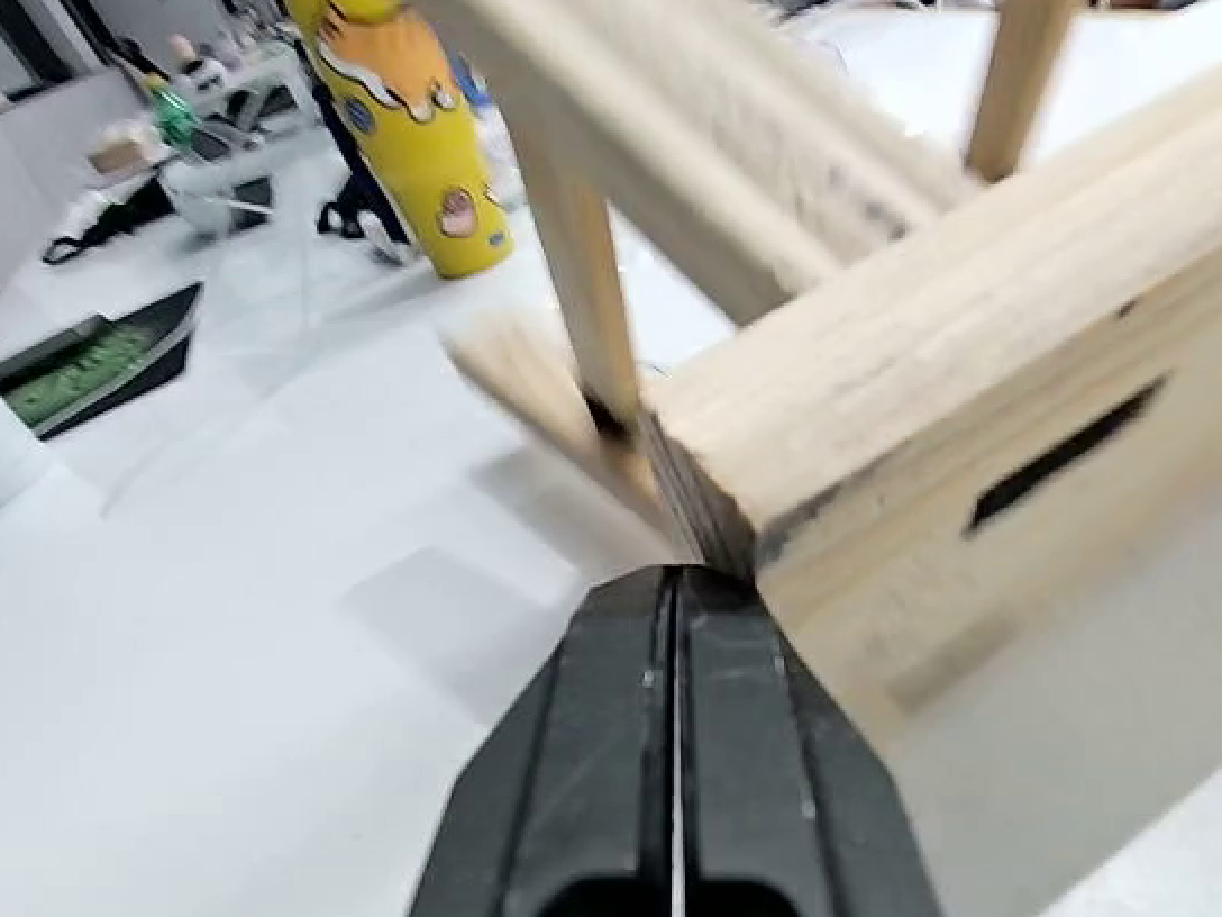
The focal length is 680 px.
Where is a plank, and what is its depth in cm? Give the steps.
Pixel: (1025, 52)
Edges: (994, 51), (1052, 68)
Size in the image = √((1052 - 994)² + (68 - 51)²) = 60 px
Real size ≈ 1.7 cm
Distance from the camera = focal length · real size / size in the image = 680 · 1.7 / 60 = 19.3 cm
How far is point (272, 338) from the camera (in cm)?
55.4
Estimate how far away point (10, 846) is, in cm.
23.7
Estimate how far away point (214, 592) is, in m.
0.316
